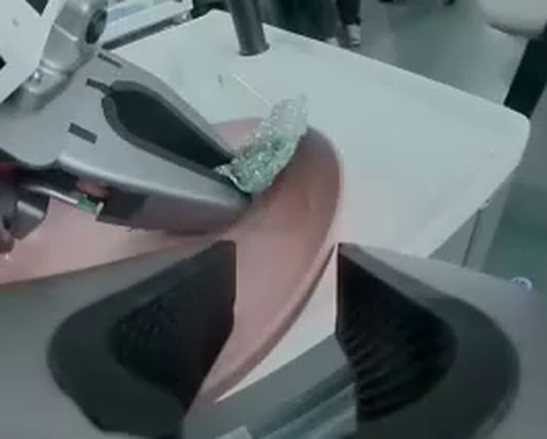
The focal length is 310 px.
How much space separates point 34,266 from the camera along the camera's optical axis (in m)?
0.20

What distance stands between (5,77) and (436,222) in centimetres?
20.2

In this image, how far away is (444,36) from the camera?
126.6cm

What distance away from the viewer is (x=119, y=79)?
5.62 inches

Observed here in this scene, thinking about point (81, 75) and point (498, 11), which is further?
point (498, 11)

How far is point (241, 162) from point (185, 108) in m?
0.05

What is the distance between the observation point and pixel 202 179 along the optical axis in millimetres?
150

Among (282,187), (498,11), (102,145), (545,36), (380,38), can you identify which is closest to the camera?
(102,145)

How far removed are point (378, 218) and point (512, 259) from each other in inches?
22.77

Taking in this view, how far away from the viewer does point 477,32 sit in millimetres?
1216

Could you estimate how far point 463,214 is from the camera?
0.592 feet

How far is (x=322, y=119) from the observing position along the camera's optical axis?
260mm

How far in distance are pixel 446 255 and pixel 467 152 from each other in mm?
72

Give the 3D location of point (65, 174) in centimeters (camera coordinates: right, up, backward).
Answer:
(-8.4, 1.2, -11.7)

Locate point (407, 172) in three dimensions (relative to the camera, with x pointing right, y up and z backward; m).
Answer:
(0.088, 0.027, -0.199)

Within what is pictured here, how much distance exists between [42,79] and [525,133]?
270mm

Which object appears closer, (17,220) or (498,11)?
(17,220)

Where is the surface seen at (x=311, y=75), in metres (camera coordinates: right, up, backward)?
(0.041, 0.151, -0.307)

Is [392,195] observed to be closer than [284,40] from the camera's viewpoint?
Yes

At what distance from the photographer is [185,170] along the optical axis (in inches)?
5.73

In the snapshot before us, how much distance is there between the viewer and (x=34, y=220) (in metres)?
0.14

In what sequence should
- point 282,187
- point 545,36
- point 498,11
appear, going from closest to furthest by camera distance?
point 282,187 < point 545,36 < point 498,11

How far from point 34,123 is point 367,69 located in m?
0.28
